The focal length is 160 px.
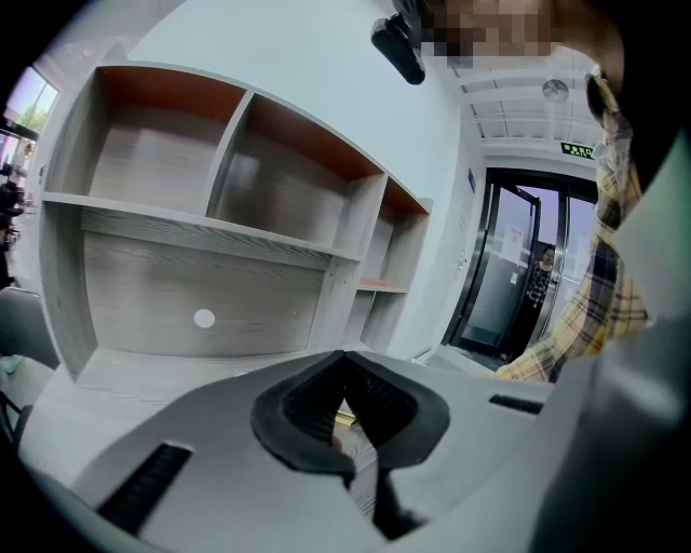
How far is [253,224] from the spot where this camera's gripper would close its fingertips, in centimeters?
33.9

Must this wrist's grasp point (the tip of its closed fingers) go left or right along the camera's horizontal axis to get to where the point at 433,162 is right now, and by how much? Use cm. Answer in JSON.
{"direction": "right", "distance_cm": 44.3}

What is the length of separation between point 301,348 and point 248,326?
7.54 inches

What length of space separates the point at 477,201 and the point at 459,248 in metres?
0.77

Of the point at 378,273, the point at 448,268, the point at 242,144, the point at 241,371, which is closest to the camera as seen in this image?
the point at 242,144

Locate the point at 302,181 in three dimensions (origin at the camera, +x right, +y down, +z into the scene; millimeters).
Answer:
(-101, -222, 359)

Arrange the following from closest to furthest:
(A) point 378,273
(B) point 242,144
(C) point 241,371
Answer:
(B) point 242,144 < (C) point 241,371 < (A) point 378,273

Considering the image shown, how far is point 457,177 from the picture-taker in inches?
38.01

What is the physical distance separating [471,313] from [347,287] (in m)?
2.21

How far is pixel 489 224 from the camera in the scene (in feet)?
5.38

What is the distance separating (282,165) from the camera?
319mm

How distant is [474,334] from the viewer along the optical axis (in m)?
1.74

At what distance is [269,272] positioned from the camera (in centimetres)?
37.4

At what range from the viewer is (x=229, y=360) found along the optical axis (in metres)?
0.35

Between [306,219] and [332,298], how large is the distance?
21.4cm

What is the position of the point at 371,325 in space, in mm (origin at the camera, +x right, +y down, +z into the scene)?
(109, 209, 632)

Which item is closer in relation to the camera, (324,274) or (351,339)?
(324,274)

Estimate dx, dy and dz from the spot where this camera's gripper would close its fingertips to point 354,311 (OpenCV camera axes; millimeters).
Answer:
(29, 89, 490)

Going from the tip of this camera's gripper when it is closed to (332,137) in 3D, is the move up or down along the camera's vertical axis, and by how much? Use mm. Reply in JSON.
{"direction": "up", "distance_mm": 310}

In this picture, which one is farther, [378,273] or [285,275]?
[378,273]

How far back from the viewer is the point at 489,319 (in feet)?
5.34

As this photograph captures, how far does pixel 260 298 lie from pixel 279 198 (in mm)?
246

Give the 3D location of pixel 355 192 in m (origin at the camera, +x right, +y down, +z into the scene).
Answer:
(0.029, -0.214, 0.405)

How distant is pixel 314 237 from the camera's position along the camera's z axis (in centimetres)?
42.0

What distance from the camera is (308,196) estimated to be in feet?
1.24

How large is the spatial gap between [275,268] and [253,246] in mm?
78

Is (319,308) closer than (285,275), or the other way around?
(285,275)
